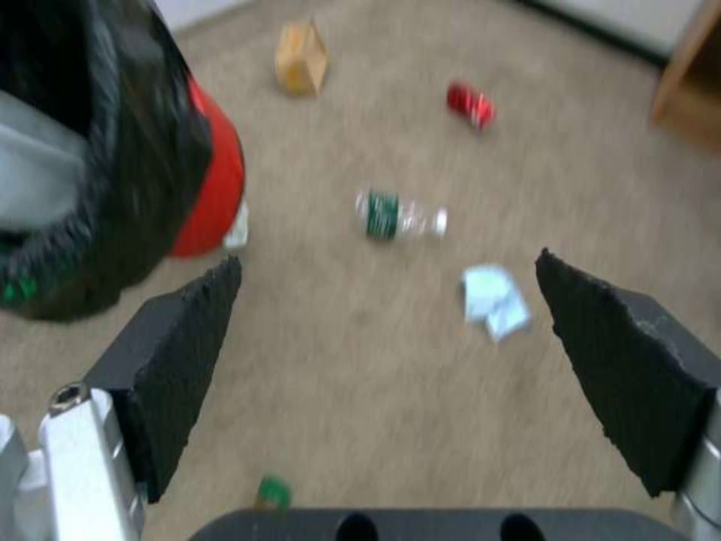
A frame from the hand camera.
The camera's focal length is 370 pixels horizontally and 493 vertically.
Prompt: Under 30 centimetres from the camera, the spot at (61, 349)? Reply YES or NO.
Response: NO.

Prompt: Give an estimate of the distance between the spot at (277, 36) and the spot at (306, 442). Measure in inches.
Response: About 34.8 inches.

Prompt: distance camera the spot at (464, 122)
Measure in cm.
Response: About 92.3 centimetres.

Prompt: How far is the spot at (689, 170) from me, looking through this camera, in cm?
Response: About 91.8 centimetres.

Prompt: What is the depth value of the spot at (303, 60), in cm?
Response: About 85.3 centimetres.

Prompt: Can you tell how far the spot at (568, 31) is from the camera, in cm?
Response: About 127.0 centimetres.

